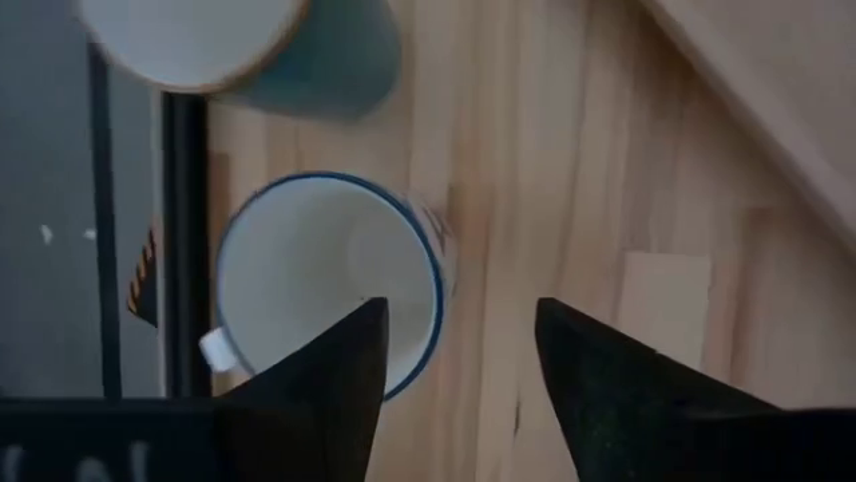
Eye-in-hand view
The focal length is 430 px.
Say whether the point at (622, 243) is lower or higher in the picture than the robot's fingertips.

higher

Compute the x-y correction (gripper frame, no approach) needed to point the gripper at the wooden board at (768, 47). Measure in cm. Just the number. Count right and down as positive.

(11, -7)

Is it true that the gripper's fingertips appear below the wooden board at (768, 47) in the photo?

yes

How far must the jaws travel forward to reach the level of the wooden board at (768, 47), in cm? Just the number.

8

